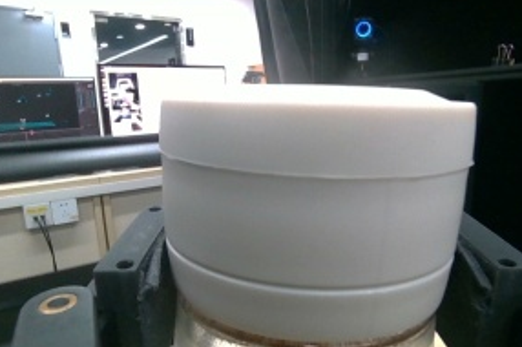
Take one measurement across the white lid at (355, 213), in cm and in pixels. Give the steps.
Actual size ≈ 5.2 cm
Opposite edges: (165, 213), (459, 213)
Size in pixels = 459 − 165 = 294 px
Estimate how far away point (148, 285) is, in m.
0.074
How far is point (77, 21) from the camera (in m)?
3.181
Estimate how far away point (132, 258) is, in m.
0.076
